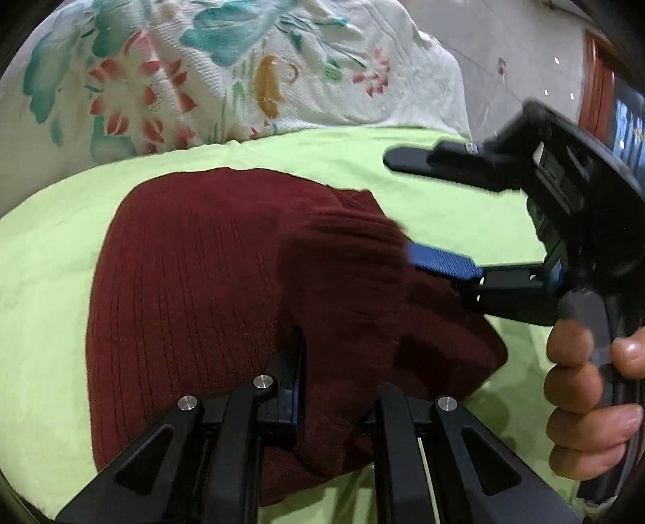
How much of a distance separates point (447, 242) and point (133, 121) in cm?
53.9

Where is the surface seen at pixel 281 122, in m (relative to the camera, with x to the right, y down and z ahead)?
(-0.075, -0.303, 0.445)

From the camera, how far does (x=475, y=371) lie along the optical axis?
0.405ft

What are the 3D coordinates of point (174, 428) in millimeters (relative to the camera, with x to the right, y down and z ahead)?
(-40, 45, 52)

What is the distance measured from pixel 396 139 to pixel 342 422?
598mm

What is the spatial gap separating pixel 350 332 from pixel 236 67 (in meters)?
0.50

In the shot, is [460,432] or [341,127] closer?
[460,432]

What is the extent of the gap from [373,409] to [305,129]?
0.54 meters

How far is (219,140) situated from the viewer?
0.40m

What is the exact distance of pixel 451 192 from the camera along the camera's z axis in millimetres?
392

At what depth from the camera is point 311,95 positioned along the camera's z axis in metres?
0.44

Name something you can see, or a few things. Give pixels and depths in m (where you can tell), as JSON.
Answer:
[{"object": "lime-green sheet", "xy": [48, 250]}, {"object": "floral quilt", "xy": [226, 69], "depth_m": 0.325}, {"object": "sweater", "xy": [194, 282]}]

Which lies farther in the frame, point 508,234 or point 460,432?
point 508,234

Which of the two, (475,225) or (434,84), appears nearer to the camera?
(475,225)

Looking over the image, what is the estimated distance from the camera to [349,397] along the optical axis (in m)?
0.07

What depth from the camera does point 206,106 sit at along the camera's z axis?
347 mm

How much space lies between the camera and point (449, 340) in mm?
131

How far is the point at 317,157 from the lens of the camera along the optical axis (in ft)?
1.28
